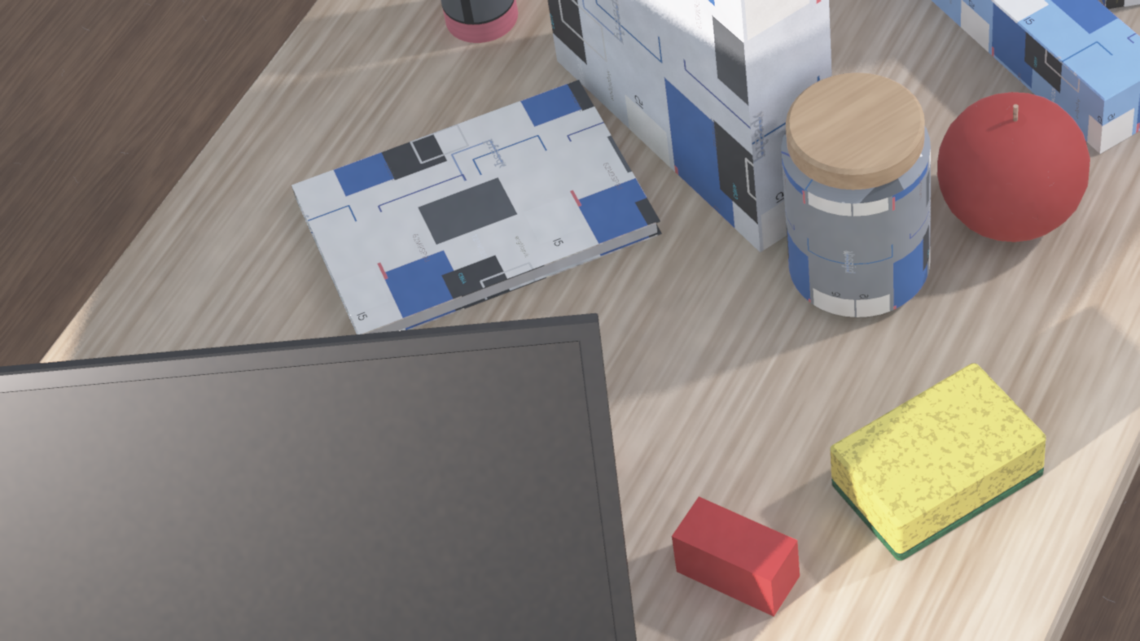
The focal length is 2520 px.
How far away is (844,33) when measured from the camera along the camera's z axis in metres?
1.435

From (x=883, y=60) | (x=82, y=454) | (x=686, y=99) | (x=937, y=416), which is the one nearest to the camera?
(x=82, y=454)

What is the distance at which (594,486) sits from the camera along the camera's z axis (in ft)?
3.610

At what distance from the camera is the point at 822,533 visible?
48.38 inches

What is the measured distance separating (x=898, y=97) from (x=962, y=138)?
0.064 m

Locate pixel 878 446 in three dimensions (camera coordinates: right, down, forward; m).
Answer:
(0.149, 0.061, 1.217)

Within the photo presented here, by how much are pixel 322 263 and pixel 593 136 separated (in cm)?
16.5

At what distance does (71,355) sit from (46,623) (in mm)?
245

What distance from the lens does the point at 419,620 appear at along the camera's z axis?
1.134m

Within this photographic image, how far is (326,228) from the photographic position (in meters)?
1.371

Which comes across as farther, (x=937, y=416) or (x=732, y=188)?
(x=732, y=188)

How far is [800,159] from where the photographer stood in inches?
48.46

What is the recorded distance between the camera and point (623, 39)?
1.344 metres

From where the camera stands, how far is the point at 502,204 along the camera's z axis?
1368 millimetres

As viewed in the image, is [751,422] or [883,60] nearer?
[751,422]

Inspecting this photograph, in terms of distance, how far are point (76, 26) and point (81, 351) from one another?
1.170 m

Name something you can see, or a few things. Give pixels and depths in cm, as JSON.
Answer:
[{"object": "book", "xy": [475, 211], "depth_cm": 136.8}, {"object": "sponge", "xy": [937, 460], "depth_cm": 120.8}]

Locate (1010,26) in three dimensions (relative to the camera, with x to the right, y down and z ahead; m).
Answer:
(0.241, -0.161, 1.375)
